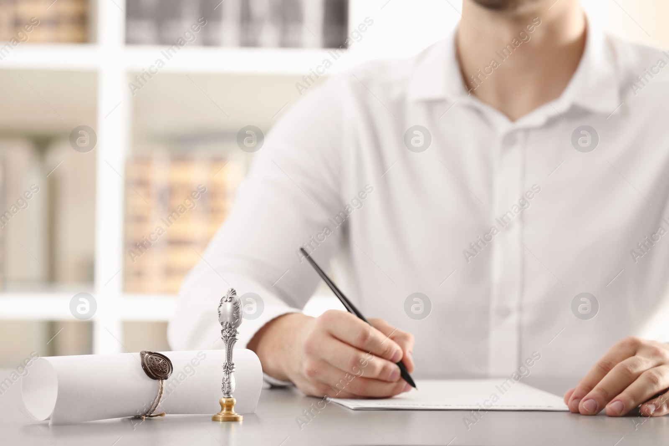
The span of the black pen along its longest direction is 0.18 m.
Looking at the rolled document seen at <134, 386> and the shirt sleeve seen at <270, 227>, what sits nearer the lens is the rolled document.
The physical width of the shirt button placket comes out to 0.04 m.
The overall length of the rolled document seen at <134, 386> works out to 0.20 m.
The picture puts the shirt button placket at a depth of 1.31 m.
